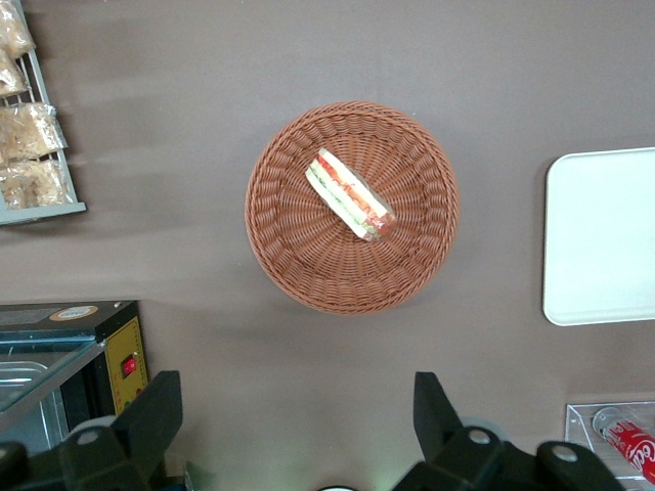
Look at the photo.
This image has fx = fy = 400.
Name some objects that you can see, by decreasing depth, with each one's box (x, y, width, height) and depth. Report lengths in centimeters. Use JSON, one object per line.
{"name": "white tray", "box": [543, 148, 112, 177], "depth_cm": 60.5}
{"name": "brown wicker basket", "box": [246, 101, 212, 213], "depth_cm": 60.0}
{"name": "red coca-cola bottle", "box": [593, 407, 62, 77], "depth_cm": 59.4}
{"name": "packaged bread", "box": [9, 160, 64, 46], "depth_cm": 56.1}
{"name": "gray wire rack", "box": [0, 0, 86, 226], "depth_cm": 55.8}
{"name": "packaged bread", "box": [0, 168, 38, 42], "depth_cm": 54.7}
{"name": "packaged bread", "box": [0, 102, 66, 59], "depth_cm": 54.4}
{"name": "clear plastic container", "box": [0, 361, 69, 94], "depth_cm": 53.8}
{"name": "packaged bread", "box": [306, 148, 91, 93], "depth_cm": 50.1}

